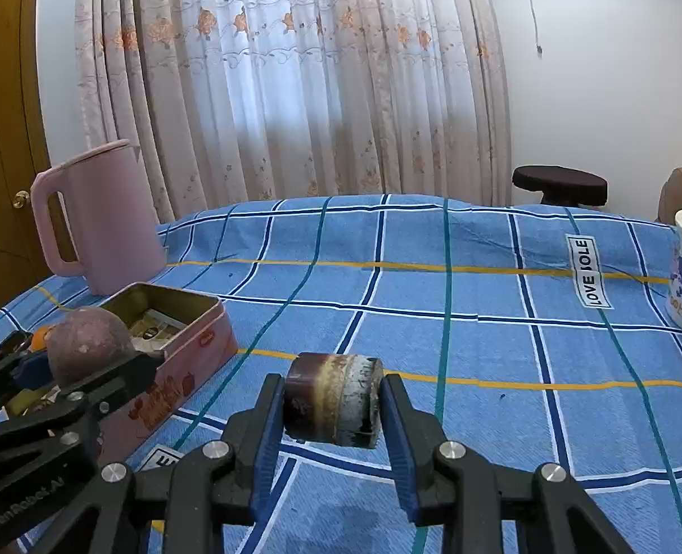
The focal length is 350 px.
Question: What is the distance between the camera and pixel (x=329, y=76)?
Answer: 1.262 m.

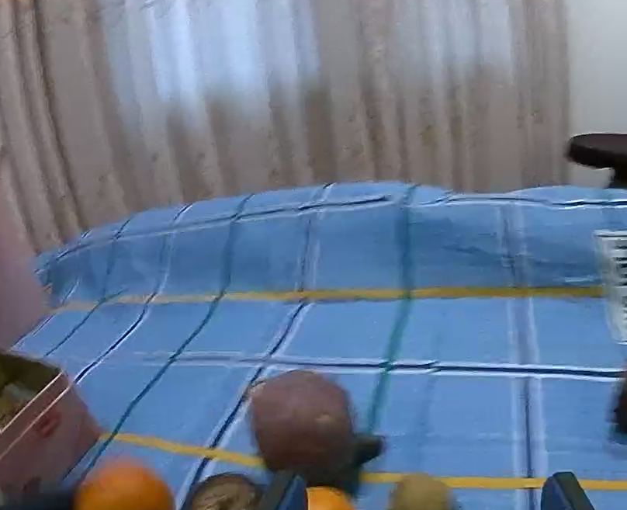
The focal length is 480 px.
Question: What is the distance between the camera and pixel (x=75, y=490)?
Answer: 0.147 m.

